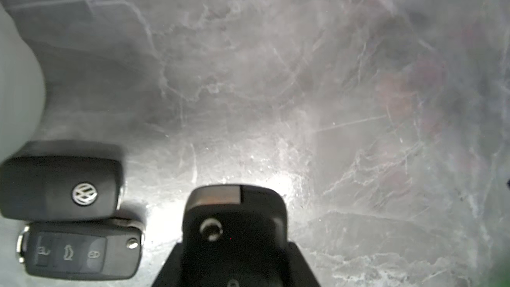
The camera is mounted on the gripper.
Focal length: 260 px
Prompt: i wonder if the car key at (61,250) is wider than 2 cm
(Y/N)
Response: Y

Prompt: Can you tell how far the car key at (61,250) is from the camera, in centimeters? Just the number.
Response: 14.7

